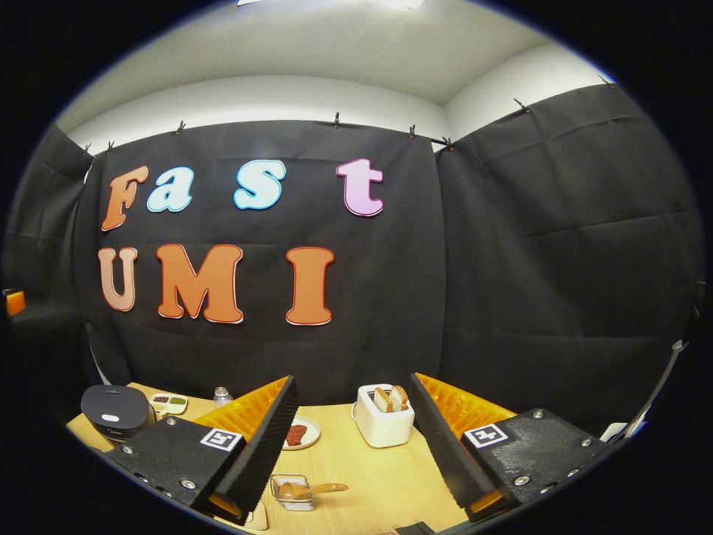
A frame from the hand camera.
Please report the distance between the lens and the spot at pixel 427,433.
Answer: The camera is separated from the spot at pixel 427,433 by 9.5 centimeters.
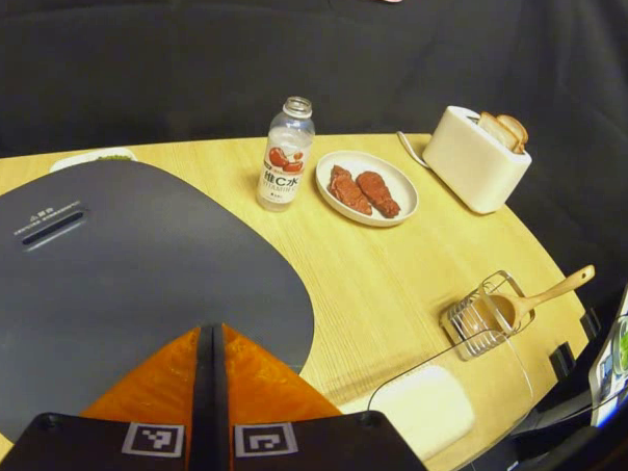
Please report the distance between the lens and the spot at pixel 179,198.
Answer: The camera is separated from the spot at pixel 179,198 by 19.2 centimeters.
